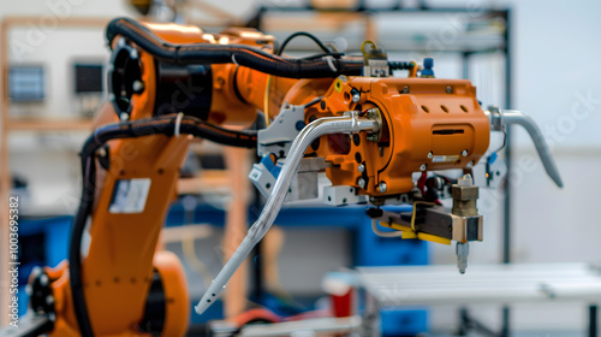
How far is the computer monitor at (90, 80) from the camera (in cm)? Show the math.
Opposite edges: (88, 64), (88, 92)
Physical span ≈ 20.0 cm
Apparent span = 92 - 64 = 28 px
Focal length ≈ 550 px
Depth = focal length * physical span / apparent span = 550 * 20.0 / 28 = 392.9 cm
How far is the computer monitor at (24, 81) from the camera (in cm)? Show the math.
Opposite edges: (26, 65), (26, 102)
Physical span ≈ 26.8 cm
Apparent span = 102 - 65 = 37 px
Depth = focal length * physical span / apparent span = 550 * 26.8 / 37 = 398.4 cm
